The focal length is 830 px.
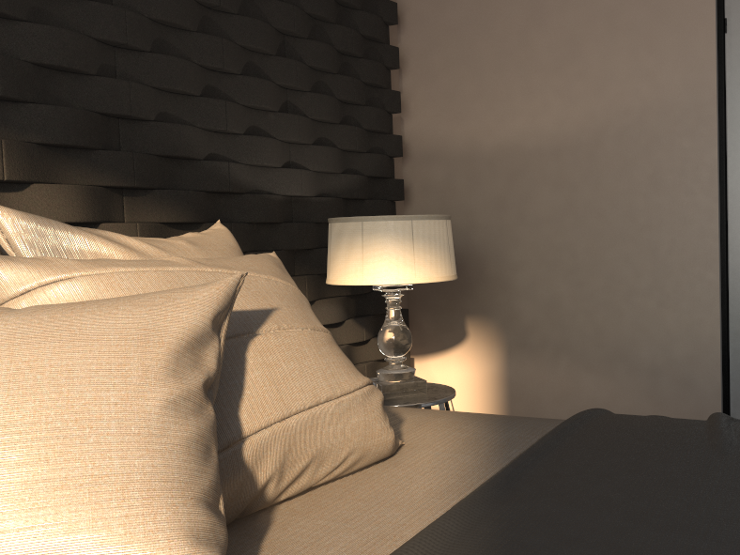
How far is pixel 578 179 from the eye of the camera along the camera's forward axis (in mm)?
3541

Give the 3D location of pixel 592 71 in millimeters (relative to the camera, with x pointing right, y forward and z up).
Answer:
(957, 3482, 891)

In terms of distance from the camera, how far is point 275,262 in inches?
66.5

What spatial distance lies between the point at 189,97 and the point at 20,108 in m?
0.60

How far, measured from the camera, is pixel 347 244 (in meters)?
2.79

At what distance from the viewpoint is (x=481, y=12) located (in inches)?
147

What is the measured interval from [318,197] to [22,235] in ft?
5.60

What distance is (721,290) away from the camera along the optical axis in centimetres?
329

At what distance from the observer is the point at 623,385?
11.5 ft

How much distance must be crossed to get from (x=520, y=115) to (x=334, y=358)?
8.16 ft

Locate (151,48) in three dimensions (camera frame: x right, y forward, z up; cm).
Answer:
(-63, 254, 67)

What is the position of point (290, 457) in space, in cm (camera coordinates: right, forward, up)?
(-12, 130, -28)

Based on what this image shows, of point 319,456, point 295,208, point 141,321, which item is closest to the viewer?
point 141,321

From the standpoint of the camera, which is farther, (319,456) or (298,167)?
(298,167)

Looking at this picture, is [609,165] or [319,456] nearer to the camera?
[319,456]

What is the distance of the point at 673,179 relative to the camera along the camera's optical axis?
10.9 ft

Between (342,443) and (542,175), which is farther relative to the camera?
(542,175)

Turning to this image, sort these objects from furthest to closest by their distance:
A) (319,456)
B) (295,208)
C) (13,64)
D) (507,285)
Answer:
(507,285), (295,208), (13,64), (319,456)

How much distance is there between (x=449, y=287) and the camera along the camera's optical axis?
391 cm

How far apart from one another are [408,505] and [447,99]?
112 inches

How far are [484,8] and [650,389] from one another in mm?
1860

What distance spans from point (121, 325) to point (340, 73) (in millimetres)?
2522

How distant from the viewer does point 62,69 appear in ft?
7.48
